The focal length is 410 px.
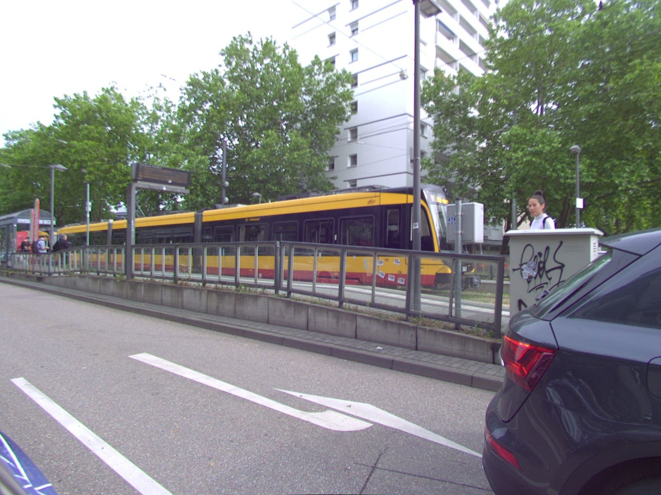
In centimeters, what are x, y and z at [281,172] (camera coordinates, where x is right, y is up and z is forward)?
(-448, 675, 3800)

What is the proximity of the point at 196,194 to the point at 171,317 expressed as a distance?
29.9 meters

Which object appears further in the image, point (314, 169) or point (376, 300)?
point (314, 169)

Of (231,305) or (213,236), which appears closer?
(231,305)

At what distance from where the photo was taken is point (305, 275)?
14976mm

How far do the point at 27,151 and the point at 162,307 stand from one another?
2070 inches

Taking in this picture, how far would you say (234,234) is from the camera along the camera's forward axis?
1966 cm

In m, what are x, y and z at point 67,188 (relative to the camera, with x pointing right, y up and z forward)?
(-28.14, 6.14, 44.64)

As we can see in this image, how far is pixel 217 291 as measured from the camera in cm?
827

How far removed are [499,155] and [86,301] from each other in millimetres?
29266

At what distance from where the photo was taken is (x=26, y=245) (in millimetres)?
21343

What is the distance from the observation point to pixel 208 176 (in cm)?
3831

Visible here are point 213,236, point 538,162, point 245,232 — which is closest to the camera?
point 245,232

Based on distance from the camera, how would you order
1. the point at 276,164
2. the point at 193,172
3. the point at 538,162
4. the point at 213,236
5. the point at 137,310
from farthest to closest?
the point at 276,164 > the point at 193,172 > the point at 538,162 > the point at 213,236 > the point at 137,310

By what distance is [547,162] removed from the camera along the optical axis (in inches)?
1147

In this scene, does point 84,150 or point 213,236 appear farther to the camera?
point 84,150

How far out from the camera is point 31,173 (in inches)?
1949

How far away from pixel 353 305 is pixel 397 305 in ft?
2.41

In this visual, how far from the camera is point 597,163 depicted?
2504 cm

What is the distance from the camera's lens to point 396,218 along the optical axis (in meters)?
12.5

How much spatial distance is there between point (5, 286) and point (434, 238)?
1781 centimetres

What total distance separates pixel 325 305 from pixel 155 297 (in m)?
5.51

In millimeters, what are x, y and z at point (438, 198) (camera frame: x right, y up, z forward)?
(3176, 1394, 12073)
